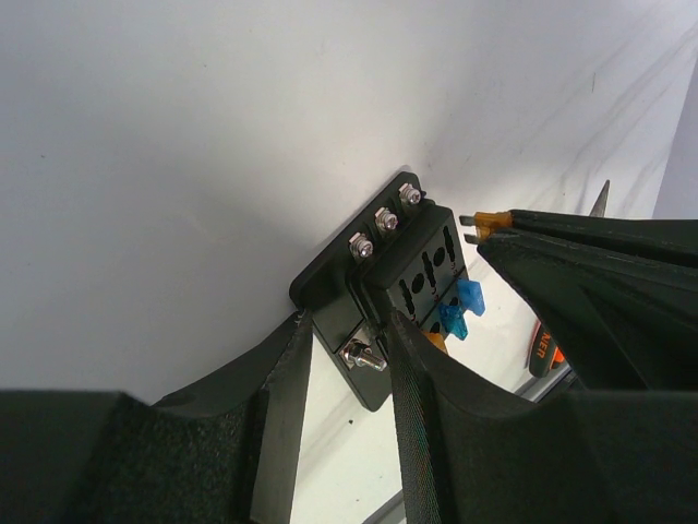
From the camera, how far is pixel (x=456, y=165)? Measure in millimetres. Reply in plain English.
Measured from the camera, pixel (x=456, y=165) is 194 mm away.
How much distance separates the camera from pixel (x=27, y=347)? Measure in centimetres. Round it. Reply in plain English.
The distance between the lens and pixel (x=27, y=347) is 9 cm.
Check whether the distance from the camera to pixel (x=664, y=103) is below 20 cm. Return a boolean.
false
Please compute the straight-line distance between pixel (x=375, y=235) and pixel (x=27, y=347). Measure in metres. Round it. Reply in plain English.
Going straight from pixel (x=375, y=235) to pixel (x=27, y=347) covers 0.11 m.
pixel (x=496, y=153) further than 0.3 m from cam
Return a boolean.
false
